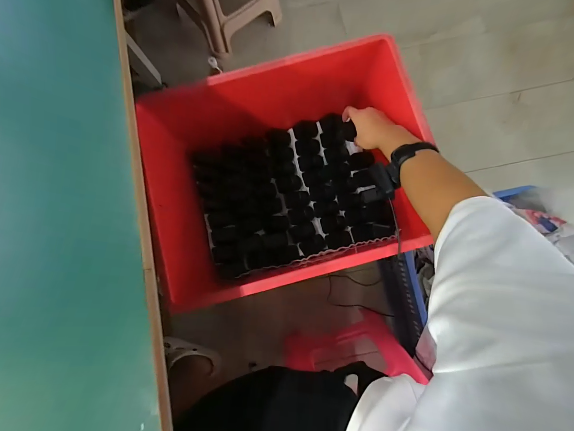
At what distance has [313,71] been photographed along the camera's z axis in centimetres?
58.7

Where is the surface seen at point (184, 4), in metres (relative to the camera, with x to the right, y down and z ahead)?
(-0.421, -0.869, 1.073)

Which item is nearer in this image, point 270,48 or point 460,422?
point 460,422

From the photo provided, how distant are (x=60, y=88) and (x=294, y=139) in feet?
1.72

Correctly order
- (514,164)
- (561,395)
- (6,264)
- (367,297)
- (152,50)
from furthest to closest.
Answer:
(152,50) > (514,164) > (367,297) > (6,264) > (561,395)

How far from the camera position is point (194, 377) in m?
0.89

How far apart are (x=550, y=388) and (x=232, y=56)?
1.34 m

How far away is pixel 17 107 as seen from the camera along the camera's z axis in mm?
459

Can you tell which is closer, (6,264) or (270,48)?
(6,264)

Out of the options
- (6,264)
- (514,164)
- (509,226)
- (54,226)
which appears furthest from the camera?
(514,164)

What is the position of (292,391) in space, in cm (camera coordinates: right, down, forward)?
(0.9, 30.7, 45.5)

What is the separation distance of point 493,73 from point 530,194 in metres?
0.69

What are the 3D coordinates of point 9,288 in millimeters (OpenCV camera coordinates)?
(-502, 131, 469)

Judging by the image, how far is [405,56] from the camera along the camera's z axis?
1.18m

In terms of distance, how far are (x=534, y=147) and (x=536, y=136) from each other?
0.05m

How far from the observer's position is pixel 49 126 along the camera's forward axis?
51.7 centimetres

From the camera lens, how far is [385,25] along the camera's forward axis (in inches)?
58.54

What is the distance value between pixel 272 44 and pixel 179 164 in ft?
2.90

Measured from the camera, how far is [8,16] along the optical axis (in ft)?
1.40

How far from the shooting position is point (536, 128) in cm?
106.4

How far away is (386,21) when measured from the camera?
4.832 feet

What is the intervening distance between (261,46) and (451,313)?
129.4 centimetres

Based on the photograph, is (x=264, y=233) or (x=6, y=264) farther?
(x=264, y=233)
